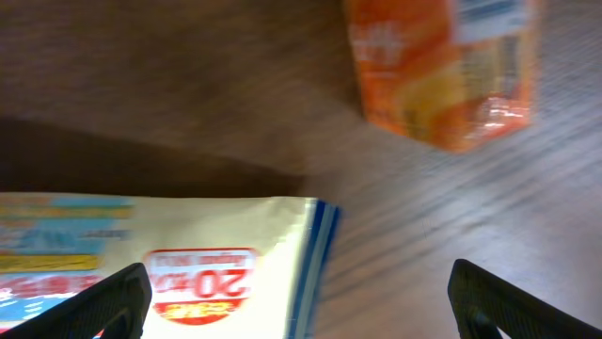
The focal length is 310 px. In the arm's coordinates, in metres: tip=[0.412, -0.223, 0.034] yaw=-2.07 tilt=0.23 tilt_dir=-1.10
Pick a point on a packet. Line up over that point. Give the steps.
Packet: at (232, 252)
Going straight down, the gripper lands at: (289, 235)
Error right in the picture ≈ -0.023 m
Error up in the picture ≈ -0.002 m
Picture right, in the arm's axes = (cos(yaw), sin(yaw)) = (cos(-2.07), sin(-2.07)) = (-0.479, -0.878)
Picture up, in the arm's axes = (-sin(yaw), cos(yaw)) = (0.878, -0.479)
Move = error right * picture right + error up * picture up = -0.023 * (-0.479, -0.878) + (-0.002) * (0.878, -0.479) = (0.009, 0.021) m
Goal = tip + move = (0.412, -0.223) + (0.009, 0.021) = (0.421, -0.202) m
Distance to move = sqrt(0.009^2 + 0.021^2) = 0.023 m
Lined up already (within 0.02 m)? 0.023 >= 0.02, so no
